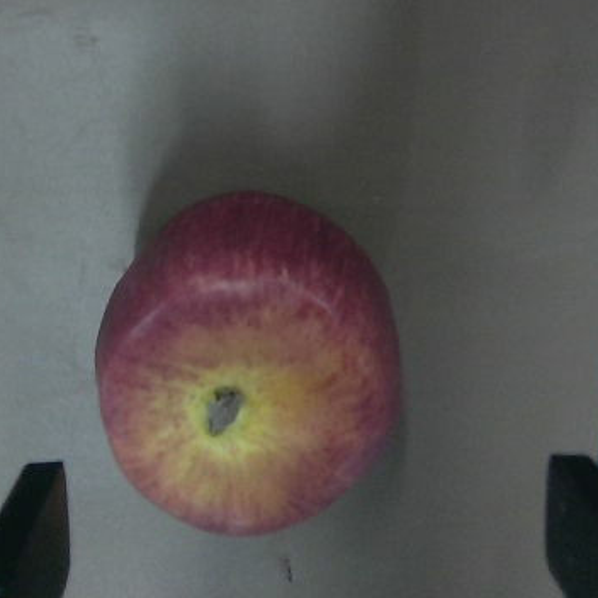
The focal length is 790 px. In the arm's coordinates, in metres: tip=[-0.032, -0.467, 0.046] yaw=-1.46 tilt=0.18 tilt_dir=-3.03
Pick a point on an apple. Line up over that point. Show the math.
Apple: at (248, 376)
Spot straight below the gripper: (296, 429)
Gap right in the picture ~ -0.011 m
Gap up in the picture ~ 0.013 m
Picture right, in the arm's axes = (cos(yaw), sin(yaw)) = (cos(-1.46), sin(-1.46)) = (0.111, -0.994)
Picture up, in the arm's axes = (-sin(yaw), cos(yaw)) = (0.994, 0.111)
Move = gap right * picture right + gap up * picture up = -0.011 * (0.111, -0.994) + 0.013 * (0.994, 0.111) = (0.012, 0.012) m
New position = tip + move = (-0.032, -0.467) + (0.012, 0.012) = (-0.020, -0.455) m
Distance to move = sqrt(0.012**2 + 0.012**2) = 0.017 m
Lined up to begin with (within 0.02 m)? 0.017 < 0.02, so yes
